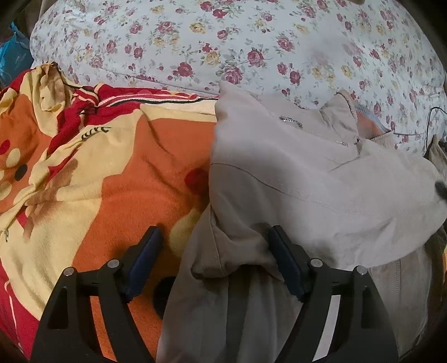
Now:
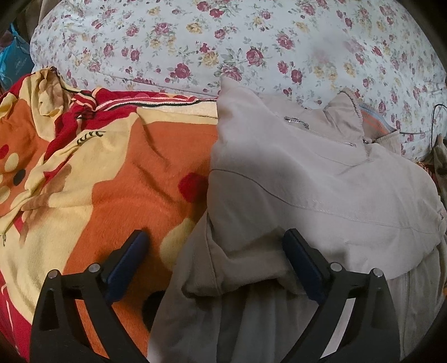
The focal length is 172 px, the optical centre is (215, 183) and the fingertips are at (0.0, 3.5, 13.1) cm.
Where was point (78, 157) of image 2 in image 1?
[84, 152]
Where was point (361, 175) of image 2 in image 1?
[352, 171]
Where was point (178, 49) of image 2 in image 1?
[181, 48]
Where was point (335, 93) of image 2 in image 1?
[332, 94]
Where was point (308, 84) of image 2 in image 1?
[306, 85]
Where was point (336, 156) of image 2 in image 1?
[330, 154]
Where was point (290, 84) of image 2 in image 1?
[288, 85]
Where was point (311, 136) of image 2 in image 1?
[305, 134]
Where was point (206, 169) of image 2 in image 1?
[210, 164]
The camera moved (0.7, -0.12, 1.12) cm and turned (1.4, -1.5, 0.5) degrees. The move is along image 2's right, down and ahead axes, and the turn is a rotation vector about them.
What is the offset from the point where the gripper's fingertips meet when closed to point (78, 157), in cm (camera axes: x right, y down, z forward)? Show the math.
Same point in image 1: (84, 152)
Lens distortion: too large to triangulate
Estimated depth ~ 14.4 cm
Right of the camera ~ -15.1 cm
Down from the camera ~ -2.8 cm
From the fingertips = (right, down, depth) - fingertips = (-15.1, -2.8, 14.4) - (0.0, 3.5, 13.1) = (-15.1, -6.3, 1.3) cm
Between the fingers? no
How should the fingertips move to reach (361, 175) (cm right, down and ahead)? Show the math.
Same point in image 1: (352, 171)
Lens distortion: too large to triangulate
Estimated depth ~ 13.8 cm
Right of the camera ~ 15.9 cm
Down from the camera ~ -0.8 cm
From the fingertips = (right, down, depth) - fingertips = (15.9, -0.8, 13.8) - (0.0, 3.5, 13.1) = (15.9, -4.3, 0.7) cm
Between the fingers? no
